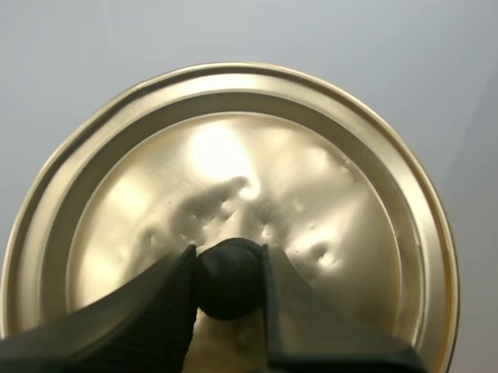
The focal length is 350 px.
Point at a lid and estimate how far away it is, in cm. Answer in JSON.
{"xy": [208, 155], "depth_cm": 15.0}
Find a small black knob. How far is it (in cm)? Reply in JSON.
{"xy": [229, 289], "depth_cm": 11.5}
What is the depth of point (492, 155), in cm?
49.6
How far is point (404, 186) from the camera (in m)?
0.138
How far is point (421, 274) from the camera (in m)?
0.134
